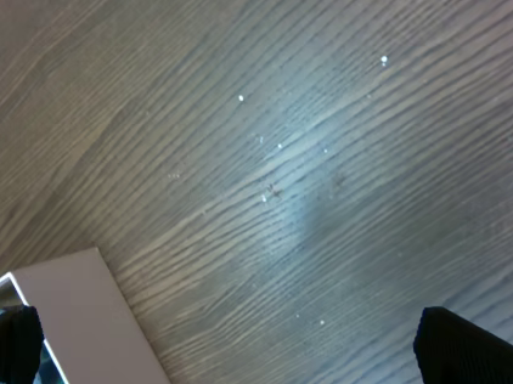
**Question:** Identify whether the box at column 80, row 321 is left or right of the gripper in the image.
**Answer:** left

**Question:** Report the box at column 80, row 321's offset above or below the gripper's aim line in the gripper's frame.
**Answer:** down by 15.7 centimetres

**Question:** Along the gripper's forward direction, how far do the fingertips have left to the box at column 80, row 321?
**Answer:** 16.6 centimetres

